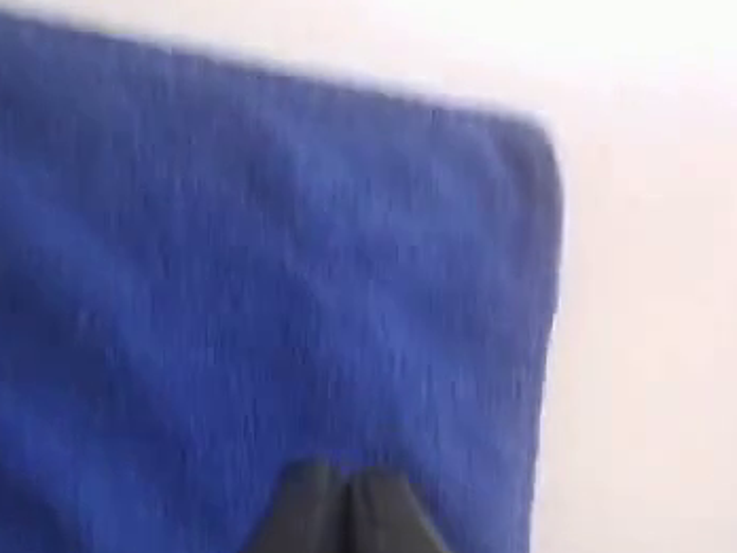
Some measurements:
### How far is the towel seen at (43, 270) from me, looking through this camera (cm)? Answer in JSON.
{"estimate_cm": 17.1}

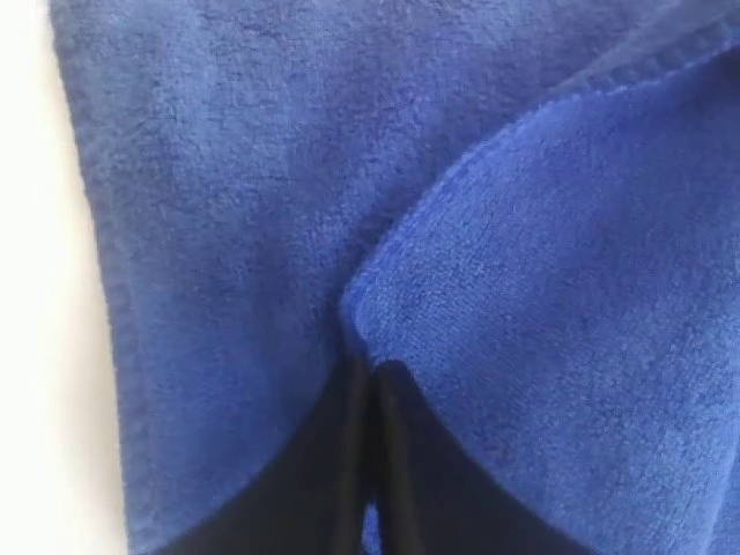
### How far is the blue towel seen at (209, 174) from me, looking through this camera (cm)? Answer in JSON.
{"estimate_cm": 13.0}

